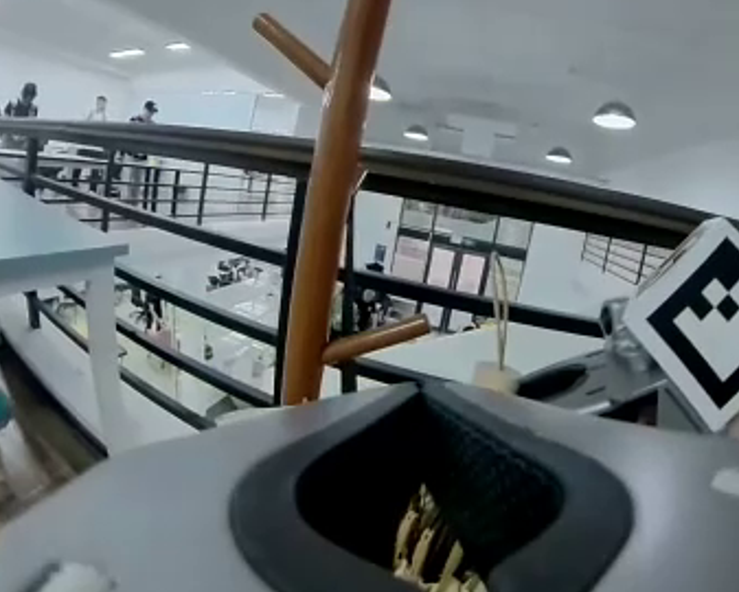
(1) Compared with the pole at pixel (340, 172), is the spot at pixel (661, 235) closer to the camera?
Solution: No.
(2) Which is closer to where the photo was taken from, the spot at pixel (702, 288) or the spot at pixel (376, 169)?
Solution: the spot at pixel (702, 288)
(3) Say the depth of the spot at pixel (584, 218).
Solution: Looks like 43.0 cm.
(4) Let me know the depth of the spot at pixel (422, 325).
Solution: About 25.8 cm from the camera.
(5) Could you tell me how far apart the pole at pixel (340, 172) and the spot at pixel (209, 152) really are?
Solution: 58.9 cm or so.
